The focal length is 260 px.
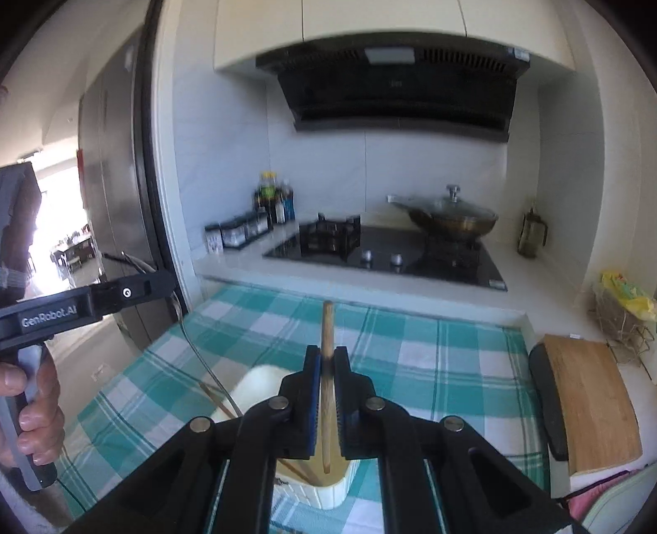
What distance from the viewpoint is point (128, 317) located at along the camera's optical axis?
1.245 meters

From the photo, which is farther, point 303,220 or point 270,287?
point 303,220

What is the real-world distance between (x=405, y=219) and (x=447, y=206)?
1.284 feet

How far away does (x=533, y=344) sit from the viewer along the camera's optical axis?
1.313ft

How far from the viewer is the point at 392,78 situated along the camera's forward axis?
2.307 ft

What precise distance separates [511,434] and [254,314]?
2.068 ft

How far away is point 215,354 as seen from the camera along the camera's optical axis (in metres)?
0.489

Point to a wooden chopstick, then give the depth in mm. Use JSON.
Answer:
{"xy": [327, 326], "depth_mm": 130}

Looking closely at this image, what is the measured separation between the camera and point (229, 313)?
0.631m

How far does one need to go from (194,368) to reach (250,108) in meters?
1.067

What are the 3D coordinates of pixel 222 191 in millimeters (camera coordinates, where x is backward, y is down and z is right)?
(-918, -302, -416)

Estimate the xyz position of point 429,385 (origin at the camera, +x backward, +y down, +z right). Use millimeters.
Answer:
(-402, 212, 186)

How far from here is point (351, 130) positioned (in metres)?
1.006

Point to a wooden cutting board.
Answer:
[591, 405]

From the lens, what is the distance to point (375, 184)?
107.7 centimetres

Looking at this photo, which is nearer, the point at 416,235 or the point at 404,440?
the point at 404,440

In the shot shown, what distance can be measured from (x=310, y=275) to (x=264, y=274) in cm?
13.8

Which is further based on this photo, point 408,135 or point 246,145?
point 246,145

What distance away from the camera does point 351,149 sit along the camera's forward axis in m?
1.047
